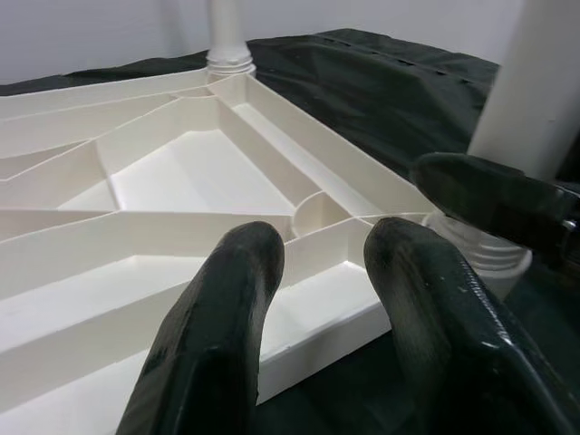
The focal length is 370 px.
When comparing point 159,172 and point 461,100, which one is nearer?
point 159,172

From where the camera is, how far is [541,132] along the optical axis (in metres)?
0.134

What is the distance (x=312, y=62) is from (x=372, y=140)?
0.215m

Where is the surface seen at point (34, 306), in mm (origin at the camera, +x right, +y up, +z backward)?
(-120, -41, -168)

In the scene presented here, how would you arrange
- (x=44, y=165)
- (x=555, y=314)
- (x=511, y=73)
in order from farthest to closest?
(x=44, y=165), (x=555, y=314), (x=511, y=73)

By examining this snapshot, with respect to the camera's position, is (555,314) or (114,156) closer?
(555,314)

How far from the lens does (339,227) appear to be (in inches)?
7.10

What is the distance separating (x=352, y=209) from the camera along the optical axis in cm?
23.4

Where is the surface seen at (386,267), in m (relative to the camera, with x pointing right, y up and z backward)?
(0.021, -0.012, -0.085)

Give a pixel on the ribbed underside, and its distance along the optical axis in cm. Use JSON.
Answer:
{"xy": [182, 172], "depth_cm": 26.2}

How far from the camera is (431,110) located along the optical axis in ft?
1.181

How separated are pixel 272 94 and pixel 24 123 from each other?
0.606 ft

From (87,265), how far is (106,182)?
0.260 feet

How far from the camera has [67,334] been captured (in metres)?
0.132

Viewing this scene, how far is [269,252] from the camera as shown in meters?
0.090

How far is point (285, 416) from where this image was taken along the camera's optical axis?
14.1cm

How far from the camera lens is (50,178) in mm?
223

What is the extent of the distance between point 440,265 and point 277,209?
165mm
